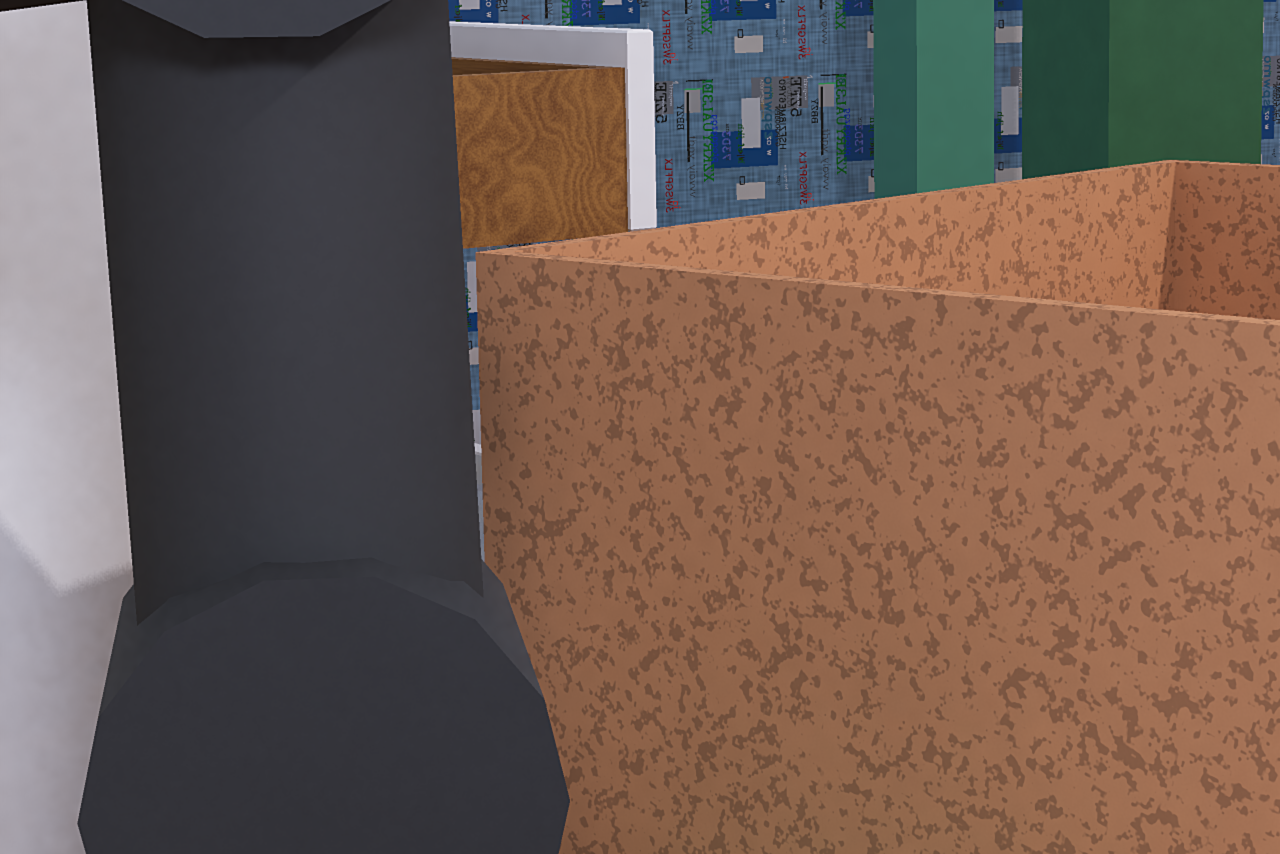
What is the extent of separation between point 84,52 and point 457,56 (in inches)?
10.95

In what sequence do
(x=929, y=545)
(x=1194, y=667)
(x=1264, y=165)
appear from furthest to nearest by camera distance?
1. (x=1264, y=165)
2. (x=929, y=545)
3. (x=1194, y=667)

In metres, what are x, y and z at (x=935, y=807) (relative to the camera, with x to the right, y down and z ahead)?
(0.084, 0.108, 0.836)

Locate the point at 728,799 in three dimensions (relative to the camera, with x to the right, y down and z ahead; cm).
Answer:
(2.7, 11.3, 89.2)

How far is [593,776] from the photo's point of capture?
93.1cm

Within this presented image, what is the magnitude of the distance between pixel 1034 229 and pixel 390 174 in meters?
0.534

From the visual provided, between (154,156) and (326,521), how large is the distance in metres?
0.089

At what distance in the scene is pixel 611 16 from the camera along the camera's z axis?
415.7 cm

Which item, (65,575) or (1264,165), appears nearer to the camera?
(65,575)

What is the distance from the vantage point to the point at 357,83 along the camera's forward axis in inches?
25.25

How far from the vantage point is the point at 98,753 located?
638 millimetres

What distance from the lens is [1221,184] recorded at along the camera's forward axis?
1.197 meters

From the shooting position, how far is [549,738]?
650mm

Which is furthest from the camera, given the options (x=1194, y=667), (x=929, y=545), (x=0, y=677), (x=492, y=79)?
(x=492, y=79)

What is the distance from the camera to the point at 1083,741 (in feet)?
2.617

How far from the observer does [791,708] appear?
2.851 ft

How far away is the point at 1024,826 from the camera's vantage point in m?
0.816

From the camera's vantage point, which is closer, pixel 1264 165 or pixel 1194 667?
pixel 1194 667

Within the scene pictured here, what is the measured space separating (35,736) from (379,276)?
42.5cm

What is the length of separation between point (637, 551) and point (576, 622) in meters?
0.038

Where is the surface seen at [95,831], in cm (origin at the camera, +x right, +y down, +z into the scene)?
(-11.9, 8.8, 64.1)

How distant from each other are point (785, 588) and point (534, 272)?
0.133m

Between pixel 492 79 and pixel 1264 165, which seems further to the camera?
pixel 1264 165
